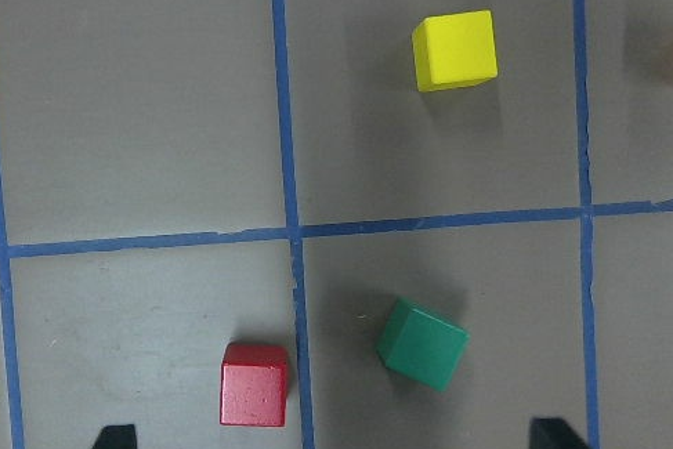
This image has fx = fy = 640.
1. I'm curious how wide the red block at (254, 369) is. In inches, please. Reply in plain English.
Maybe 1.9 inches.
